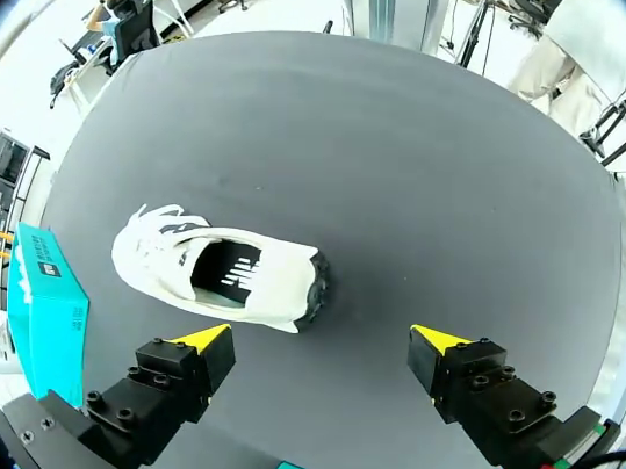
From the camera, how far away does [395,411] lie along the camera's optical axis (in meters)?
0.206

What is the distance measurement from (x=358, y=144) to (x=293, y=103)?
0.120 metres

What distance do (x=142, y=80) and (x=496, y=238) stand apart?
83.6 cm

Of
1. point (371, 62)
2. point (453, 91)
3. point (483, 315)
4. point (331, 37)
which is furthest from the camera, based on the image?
point (331, 37)

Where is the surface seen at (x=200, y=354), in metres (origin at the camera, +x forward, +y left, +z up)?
(0.080, 0.044, -0.046)

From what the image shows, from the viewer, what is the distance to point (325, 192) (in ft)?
0.912

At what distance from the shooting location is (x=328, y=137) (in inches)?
11.63

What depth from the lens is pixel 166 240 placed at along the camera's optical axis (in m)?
0.200

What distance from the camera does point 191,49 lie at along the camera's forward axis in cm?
43.5

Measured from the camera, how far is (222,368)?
97 millimetres

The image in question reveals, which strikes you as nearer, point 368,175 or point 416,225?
point 416,225

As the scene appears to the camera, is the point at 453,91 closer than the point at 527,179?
No

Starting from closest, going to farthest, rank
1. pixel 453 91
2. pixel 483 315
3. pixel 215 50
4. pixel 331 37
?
pixel 483 315 → pixel 453 91 → pixel 331 37 → pixel 215 50

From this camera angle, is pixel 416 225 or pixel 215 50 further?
pixel 215 50

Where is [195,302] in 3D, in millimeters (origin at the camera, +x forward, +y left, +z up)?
(182, 98, -56)

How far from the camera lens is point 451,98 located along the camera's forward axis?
0.939ft

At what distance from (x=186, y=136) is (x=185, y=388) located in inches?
15.23

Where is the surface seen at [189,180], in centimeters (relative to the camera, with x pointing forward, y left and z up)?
(31.6, 17.7, 7.8)

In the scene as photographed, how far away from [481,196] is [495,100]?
20.2 cm

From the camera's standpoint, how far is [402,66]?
31.3cm

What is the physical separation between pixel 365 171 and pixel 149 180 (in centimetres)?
33.8

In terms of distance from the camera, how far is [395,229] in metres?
0.255

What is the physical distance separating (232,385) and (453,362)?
263mm
